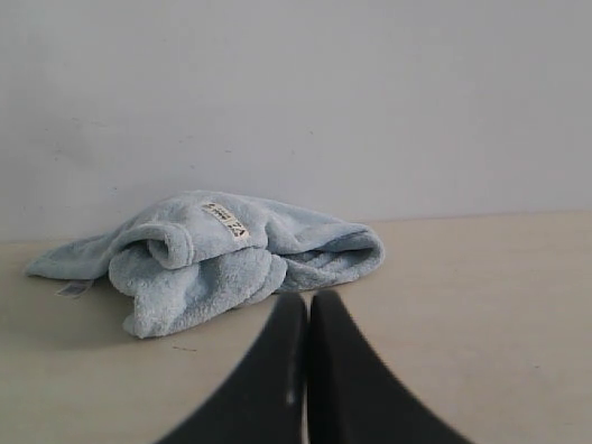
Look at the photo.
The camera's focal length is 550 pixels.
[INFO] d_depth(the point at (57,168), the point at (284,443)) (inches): 23.8
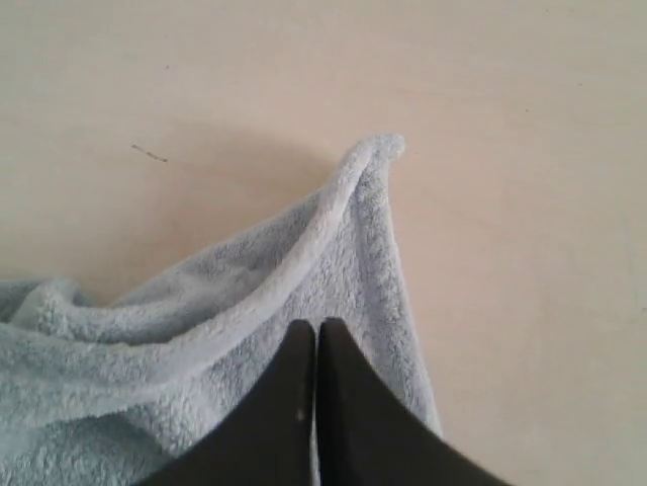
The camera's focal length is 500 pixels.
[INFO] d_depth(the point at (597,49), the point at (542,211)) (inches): 2.3
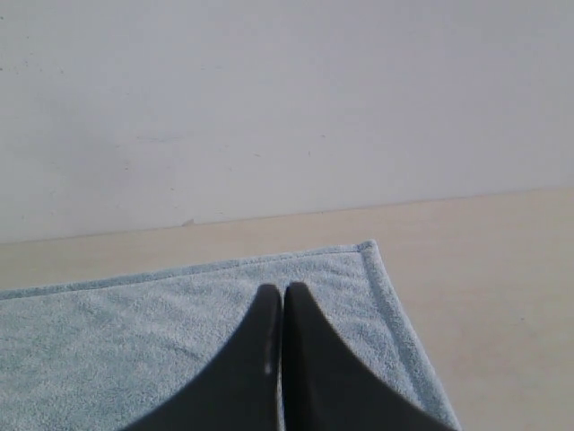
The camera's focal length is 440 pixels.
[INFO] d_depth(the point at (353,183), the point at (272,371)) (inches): 24.0
